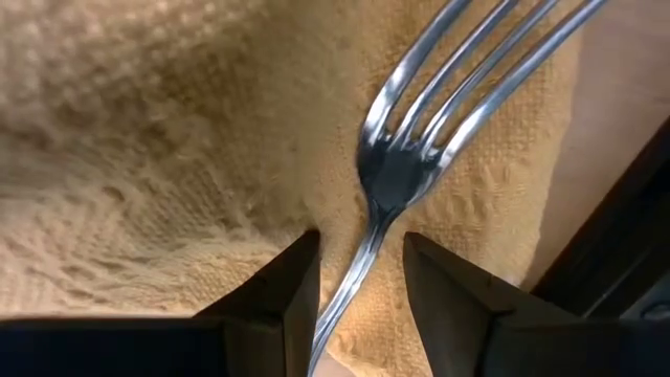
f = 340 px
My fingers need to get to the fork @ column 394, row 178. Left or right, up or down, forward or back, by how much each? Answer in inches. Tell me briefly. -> Roughly 0.2 in right, 1.0 in up and 0.4 in back.
